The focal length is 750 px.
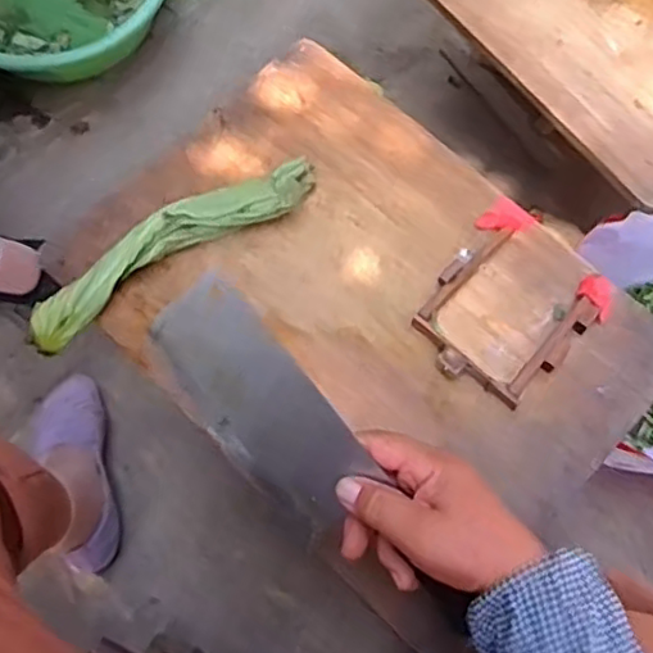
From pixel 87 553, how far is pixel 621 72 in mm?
869

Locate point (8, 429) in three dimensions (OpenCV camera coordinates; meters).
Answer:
(-0.451, 0.146, 1.077)

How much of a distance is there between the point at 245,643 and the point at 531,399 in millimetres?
563

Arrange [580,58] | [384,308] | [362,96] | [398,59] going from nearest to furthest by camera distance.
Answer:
[384,308] < [362,96] < [580,58] < [398,59]

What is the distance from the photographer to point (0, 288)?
40.42 inches

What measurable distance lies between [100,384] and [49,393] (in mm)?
70

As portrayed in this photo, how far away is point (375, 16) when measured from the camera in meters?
1.22

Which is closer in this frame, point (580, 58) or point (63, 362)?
point (580, 58)

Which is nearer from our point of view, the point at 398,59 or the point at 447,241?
the point at 447,241

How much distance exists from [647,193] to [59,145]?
32.41 inches

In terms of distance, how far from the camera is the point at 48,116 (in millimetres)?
1131

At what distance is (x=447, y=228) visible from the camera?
0.66 meters

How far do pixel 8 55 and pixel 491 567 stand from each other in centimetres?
98.2

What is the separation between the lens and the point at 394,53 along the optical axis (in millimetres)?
1247

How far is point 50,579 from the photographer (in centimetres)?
99.1

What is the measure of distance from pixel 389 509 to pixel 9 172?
2.993ft

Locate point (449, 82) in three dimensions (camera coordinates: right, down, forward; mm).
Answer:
(203, -401, 1233)

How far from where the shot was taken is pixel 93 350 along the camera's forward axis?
109.4 cm

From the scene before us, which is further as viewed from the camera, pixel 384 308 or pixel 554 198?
pixel 554 198

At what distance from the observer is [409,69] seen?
124.7cm

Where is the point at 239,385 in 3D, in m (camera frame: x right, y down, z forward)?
(-0.056, 0.038, 0.488)

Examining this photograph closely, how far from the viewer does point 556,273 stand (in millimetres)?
647

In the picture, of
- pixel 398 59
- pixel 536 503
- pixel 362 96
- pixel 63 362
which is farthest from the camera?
pixel 398 59
